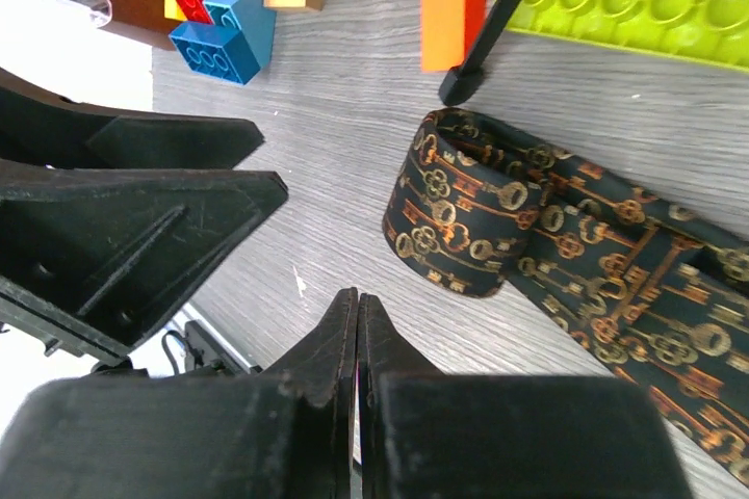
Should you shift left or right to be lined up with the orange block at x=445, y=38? I'd say right.
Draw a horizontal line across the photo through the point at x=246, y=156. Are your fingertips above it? No.
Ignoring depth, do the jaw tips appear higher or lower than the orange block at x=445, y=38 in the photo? In the photo, the jaw tips appear lower than the orange block at x=445, y=38.
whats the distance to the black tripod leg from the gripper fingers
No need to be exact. That's about 11 cm.
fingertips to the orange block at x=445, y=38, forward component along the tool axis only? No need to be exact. I'd say 12 cm.
